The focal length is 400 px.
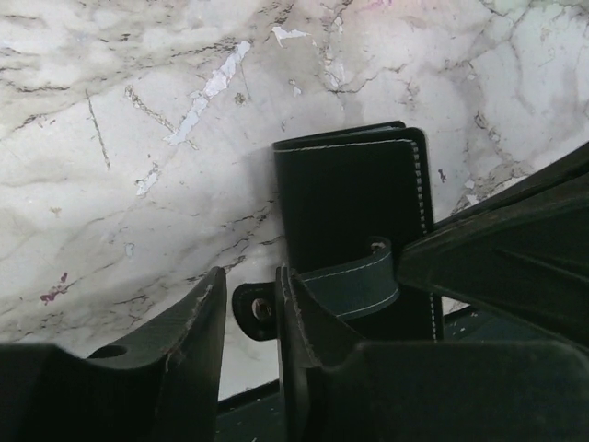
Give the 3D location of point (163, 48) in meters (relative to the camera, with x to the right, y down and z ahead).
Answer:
(-0.056, -0.074, 0.168)

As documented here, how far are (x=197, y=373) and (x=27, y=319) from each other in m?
0.109

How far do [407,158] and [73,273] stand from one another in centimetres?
14.1

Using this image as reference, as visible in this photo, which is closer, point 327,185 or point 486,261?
point 486,261

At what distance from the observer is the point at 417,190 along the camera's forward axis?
5.88 inches

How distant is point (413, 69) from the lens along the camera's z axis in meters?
0.233

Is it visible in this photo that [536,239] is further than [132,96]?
No

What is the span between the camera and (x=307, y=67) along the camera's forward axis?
20.1cm

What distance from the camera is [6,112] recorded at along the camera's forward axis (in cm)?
14.4

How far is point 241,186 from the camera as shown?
192 mm

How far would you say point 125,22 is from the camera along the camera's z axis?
6.29 inches

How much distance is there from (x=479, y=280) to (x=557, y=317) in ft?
0.088

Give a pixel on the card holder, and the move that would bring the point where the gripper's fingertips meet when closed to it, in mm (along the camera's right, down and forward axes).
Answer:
(352,198), offset (39, -30, 13)

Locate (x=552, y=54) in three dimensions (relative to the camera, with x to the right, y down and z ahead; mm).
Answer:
(182, -117, 290)

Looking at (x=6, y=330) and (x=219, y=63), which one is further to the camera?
(x=219, y=63)

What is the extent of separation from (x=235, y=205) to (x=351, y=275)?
0.071 metres

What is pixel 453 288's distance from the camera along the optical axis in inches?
5.86

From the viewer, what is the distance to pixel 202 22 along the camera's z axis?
0.174 meters
